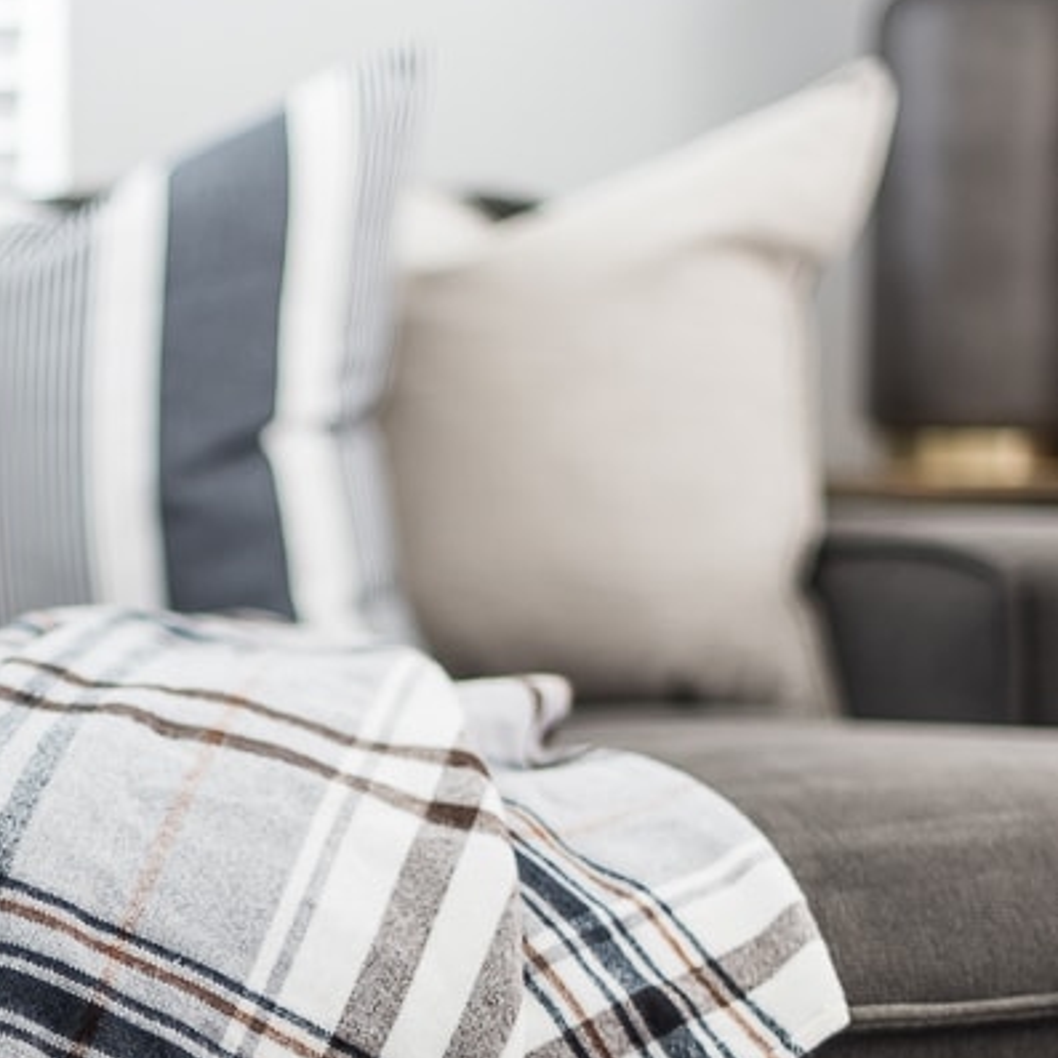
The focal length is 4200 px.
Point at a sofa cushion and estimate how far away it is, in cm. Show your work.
Pixel: (630, 414)
Edges: (536, 664), (859, 65)
Apparent span = sqrt((859 - 536)^2 + (664 - 65)^2) = 681 px
True span: about 49.7 cm
Depth = focal length * true span / apparent span = 4200 * 49.7 / 681 = 306.5 cm
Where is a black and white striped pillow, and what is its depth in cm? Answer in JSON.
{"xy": [163, 377], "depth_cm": 290.9}
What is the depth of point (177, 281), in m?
2.919
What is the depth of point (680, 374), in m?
3.065
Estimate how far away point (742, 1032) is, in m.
2.140
